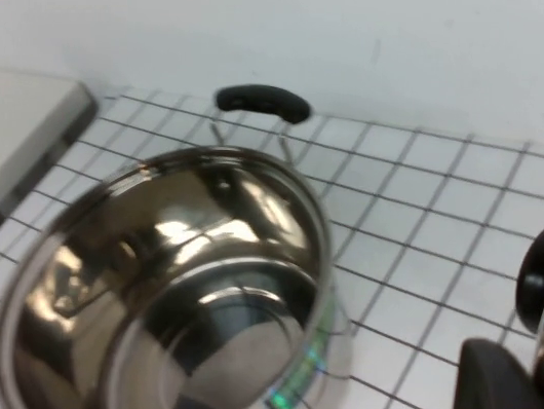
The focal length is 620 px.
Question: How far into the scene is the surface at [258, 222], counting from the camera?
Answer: about 479 mm

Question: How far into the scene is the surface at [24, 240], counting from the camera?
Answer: about 630 mm

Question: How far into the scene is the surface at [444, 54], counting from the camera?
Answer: about 492 mm

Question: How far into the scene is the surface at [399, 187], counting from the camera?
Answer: about 542 mm

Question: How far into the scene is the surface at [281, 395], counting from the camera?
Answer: about 348 mm

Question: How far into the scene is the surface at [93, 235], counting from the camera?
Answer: about 455 mm

